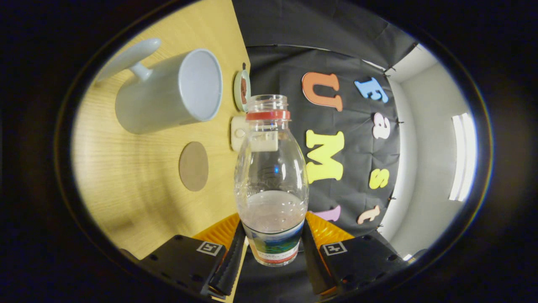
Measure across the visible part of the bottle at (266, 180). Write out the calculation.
Actual size ≈ 5.4 cm
Endpoints: (235, 182), (307, 179)
Size in pixels = √((307 - 235)² + (182 - 179)²) = 72 px
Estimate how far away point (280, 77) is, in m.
0.714
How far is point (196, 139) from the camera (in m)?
0.267
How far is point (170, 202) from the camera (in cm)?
16.8
